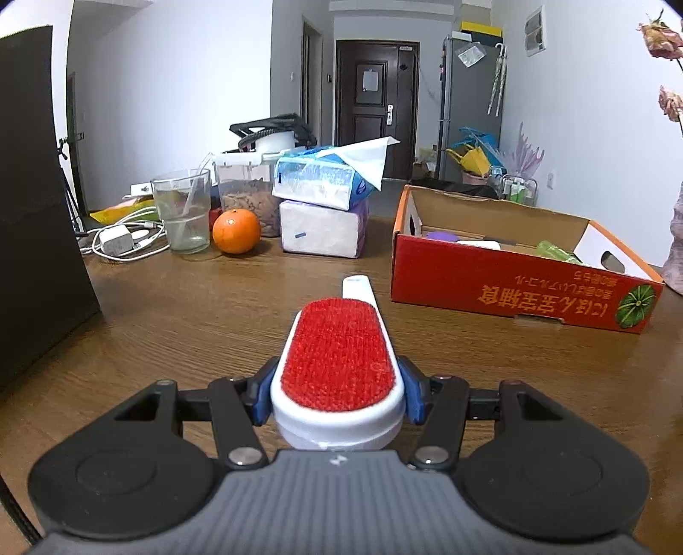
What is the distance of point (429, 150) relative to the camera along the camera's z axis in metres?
4.072

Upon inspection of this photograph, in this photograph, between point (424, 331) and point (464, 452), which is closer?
point (464, 452)

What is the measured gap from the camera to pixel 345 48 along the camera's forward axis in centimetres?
360.8

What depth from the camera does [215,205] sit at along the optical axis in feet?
1.518

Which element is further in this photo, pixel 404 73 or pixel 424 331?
pixel 404 73

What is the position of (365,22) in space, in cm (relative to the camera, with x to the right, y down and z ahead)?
(35.2, -363.6, 332.4)

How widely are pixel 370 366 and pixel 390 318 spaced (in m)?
0.174

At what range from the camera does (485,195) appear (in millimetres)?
1361

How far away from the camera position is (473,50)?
2065 millimetres

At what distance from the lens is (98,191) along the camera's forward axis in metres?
2.957

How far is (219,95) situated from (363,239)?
2.643 metres

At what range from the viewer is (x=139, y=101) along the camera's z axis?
2.346 m

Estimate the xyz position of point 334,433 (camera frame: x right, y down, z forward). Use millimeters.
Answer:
(-2, 48, 95)

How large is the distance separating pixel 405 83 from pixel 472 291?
451.2 cm

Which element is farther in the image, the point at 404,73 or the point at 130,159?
the point at 404,73

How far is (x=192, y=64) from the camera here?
212.6cm

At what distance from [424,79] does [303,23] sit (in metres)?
1.904

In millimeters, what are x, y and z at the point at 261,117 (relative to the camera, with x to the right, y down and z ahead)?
(-649, -1375, 2322)

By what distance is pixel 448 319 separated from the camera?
0.936ft

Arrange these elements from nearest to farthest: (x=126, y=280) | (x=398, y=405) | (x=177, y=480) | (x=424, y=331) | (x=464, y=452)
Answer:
1. (x=177, y=480)
2. (x=398, y=405)
3. (x=464, y=452)
4. (x=424, y=331)
5. (x=126, y=280)

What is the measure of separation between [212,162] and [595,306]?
20.18 inches

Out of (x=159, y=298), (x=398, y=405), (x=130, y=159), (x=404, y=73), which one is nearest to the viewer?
(x=398, y=405)

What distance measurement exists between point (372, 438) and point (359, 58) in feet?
15.754
